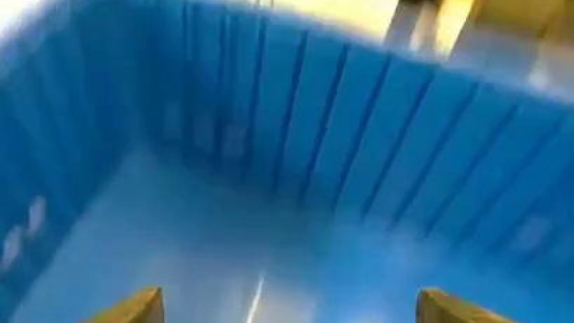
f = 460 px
How much approach distance remains between the fingertips and the bin at x=261, y=320?
A. 1.364 m B. 0.766 m C. 0.430 m D. 0.242 m
D

Looking at the image, how far left or right of the fingertips is the bin at x=261, y=320?
Left by 0.002 m

Give the up/down error between the gripper's forward axis and the bin at x=261, y=320, measured in the wrist camera view.
A. up by 0.152 m B. down by 0.152 m
B

